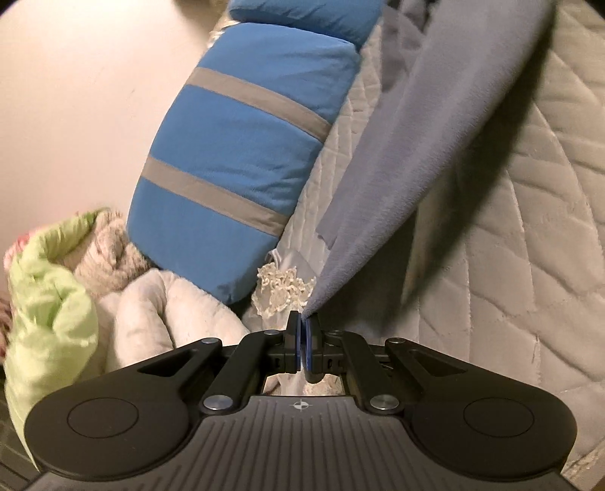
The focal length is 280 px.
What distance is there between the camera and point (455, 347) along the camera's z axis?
149 mm

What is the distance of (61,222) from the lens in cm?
51.0

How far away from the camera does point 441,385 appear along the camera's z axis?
0.061 m

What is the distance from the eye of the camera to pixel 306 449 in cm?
4.5

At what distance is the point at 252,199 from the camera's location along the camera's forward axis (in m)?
0.499

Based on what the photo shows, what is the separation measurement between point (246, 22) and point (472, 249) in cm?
64.6

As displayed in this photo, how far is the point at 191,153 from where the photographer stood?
0.482m

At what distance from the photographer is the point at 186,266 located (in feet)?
1.696

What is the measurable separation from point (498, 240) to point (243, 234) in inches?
17.18

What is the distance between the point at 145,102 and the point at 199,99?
17.31 inches

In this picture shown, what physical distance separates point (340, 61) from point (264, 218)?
0.340 metres

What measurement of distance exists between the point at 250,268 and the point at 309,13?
0.540 metres

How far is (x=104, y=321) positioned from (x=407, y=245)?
49.7 cm

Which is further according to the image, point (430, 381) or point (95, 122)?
point (95, 122)

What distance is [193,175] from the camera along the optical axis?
1.603 feet

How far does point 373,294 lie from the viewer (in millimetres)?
252

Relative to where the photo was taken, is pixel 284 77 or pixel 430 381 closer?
pixel 430 381

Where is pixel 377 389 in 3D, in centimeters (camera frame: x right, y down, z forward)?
(2.0, 3.4, 6.3)

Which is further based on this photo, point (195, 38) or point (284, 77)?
point (195, 38)

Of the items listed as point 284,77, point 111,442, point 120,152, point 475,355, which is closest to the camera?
point 111,442

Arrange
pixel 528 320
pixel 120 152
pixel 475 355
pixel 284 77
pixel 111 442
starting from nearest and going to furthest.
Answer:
1. pixel 111 442
2. pixel 528 320
3. pixel 475 355
4. pixel 284 77
5. pixel 120 152

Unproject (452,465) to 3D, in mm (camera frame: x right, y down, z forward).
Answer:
(29, 40, 36)

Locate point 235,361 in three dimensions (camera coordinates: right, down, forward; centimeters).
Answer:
(-2.0, 3.3, 8.1)
